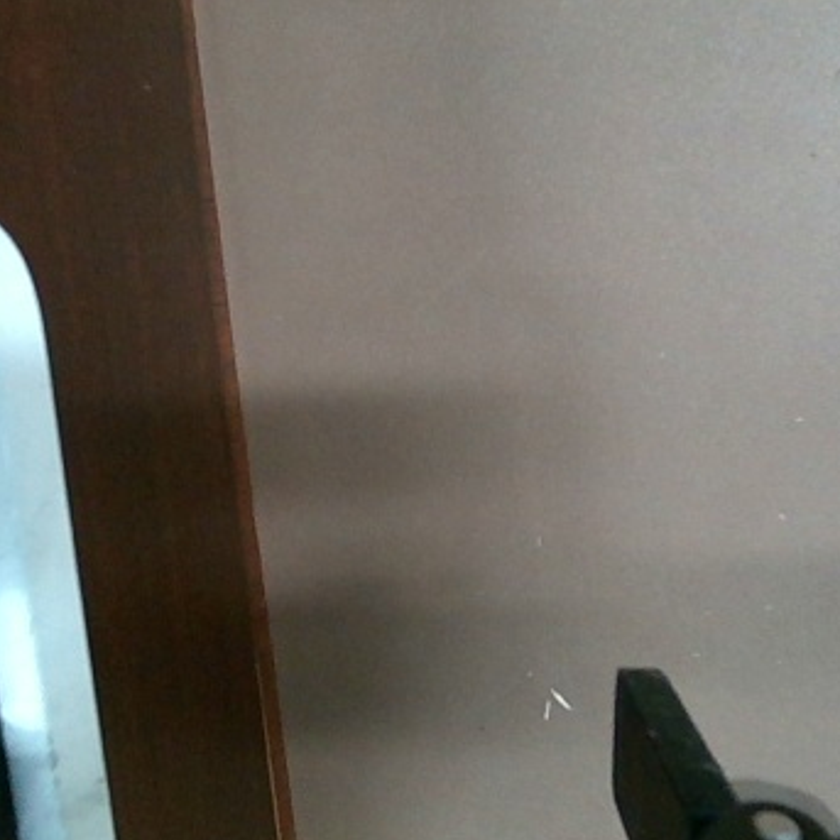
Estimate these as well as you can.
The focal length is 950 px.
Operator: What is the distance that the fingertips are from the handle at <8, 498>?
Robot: 7.4 cm
